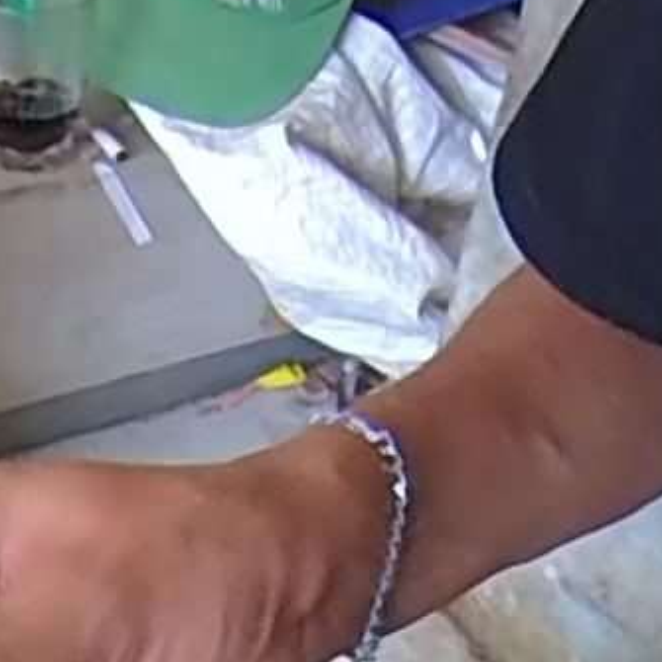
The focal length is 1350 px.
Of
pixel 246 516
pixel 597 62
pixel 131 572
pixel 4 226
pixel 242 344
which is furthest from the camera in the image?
pixel 242 344

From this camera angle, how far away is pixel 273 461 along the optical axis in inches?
12.01

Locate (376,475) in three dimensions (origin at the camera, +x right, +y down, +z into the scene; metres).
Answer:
(0.010, 0.034, 0.317)

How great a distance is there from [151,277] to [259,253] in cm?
8.6

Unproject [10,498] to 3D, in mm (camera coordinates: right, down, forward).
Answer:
(-64, 34, 266)

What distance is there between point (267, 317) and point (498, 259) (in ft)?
0.744

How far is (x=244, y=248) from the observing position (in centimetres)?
75.8

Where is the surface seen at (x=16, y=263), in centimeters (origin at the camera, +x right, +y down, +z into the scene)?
(-17.5, -3.7, 73.9)

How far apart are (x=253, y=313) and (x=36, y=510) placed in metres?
0.603

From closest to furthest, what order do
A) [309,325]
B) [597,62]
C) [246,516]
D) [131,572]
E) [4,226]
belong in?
[131,572], [246,516], [597,62], [4,226], [309,325]

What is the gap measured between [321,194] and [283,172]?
24 mm

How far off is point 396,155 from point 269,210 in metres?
0.108

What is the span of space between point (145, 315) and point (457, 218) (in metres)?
0.206

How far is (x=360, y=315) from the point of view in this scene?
76.9 cm

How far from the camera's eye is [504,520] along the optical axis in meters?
0.380

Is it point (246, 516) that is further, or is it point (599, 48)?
point (599, 48)

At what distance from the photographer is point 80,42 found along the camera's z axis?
73.8cm

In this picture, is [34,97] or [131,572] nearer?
[131,572]

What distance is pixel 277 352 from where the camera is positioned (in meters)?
0.916

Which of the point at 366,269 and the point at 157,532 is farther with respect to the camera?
the point at 366,269

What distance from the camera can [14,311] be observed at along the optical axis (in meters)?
0.759

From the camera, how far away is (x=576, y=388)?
41.8 centimetres

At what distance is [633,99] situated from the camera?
0.384m
